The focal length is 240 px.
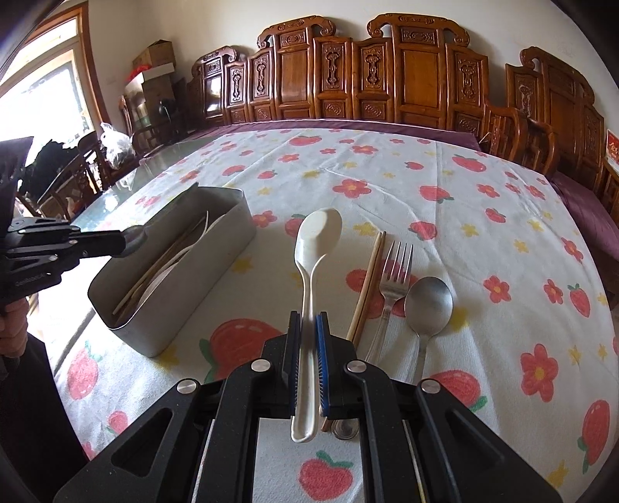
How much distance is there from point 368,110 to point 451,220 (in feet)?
3.50

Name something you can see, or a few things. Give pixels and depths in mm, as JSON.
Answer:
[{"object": "metal spoon", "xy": [427, 301], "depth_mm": 186}, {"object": "white spoon", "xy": [315, 239], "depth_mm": 143}, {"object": "metal fork", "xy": [395, 278], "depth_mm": 214}]

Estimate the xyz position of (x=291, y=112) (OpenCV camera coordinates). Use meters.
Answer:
(-0.097, -0.890, 1.222)

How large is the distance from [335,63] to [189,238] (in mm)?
1257

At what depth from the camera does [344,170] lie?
38.6 centimetres

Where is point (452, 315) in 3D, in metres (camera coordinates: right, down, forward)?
(0.127, 0.048, 0.179)

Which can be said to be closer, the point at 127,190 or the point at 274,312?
the point at 274,312

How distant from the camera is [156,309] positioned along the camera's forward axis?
0.564ft

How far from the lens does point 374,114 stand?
1.03 meters

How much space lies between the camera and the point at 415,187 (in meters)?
0.33

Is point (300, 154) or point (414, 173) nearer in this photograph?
point (414, 173)

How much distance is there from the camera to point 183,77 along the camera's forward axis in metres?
1.39

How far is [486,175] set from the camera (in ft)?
1.14

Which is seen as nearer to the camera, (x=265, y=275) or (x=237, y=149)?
(x=265, y=275)

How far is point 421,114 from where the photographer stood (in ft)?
2.98

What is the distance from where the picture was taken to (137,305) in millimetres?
224

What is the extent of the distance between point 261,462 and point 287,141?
616mm
